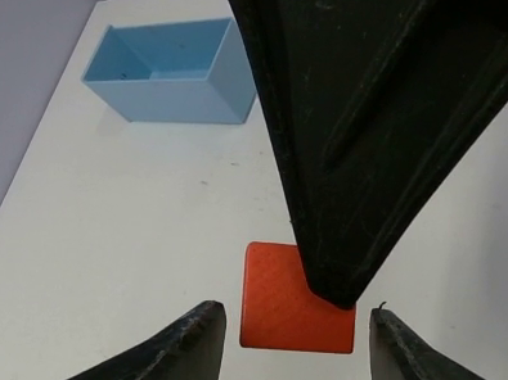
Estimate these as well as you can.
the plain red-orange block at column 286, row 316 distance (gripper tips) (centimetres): 1.7
